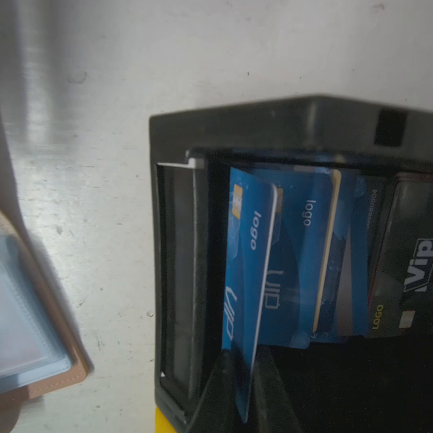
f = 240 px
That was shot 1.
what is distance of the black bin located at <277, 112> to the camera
0.055m

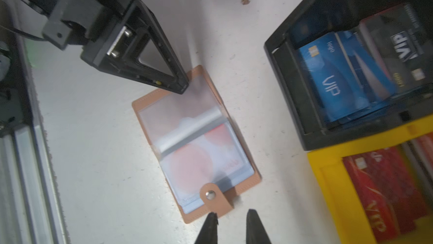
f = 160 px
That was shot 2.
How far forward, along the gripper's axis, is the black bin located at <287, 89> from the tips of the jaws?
0.106m

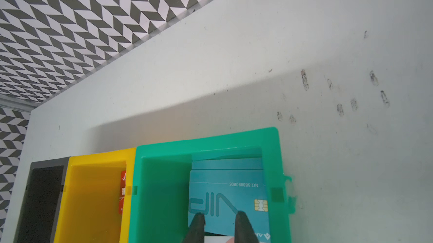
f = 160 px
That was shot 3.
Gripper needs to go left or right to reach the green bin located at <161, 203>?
left

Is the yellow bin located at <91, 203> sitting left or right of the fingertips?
left

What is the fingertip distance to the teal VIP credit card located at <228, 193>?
0.063m

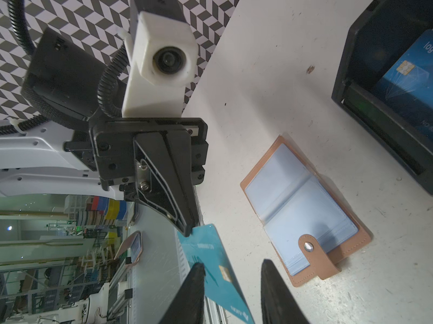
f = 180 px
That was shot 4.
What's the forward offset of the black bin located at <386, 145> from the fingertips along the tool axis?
0.078m

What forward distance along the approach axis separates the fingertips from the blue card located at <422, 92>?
0.097m

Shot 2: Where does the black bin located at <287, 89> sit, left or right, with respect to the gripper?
right

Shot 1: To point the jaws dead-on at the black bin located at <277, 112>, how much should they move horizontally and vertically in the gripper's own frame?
right by 0.007m, up by 0.084m

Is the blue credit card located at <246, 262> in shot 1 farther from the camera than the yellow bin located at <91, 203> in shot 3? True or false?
false

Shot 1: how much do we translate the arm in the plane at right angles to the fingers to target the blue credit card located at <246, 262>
right by 0.002m, up by 0.042m

